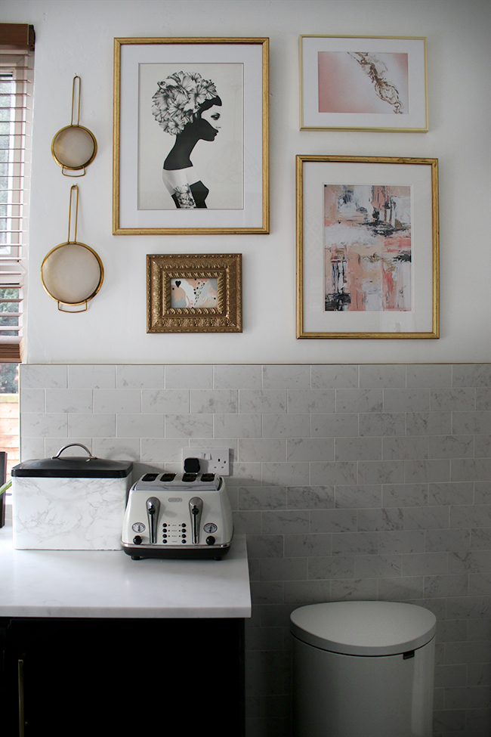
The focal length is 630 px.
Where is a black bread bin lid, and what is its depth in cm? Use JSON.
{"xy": [74, 467], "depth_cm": 175.8}
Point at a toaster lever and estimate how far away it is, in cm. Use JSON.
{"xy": [196, 517], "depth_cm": 164.8}
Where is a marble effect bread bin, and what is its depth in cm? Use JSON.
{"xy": [69, 502], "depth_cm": 176.6}
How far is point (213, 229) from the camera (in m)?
1.934
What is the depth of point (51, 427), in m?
1.926
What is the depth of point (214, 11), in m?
1.947
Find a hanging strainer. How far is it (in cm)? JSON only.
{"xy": [72, 269], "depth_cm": 192.3}
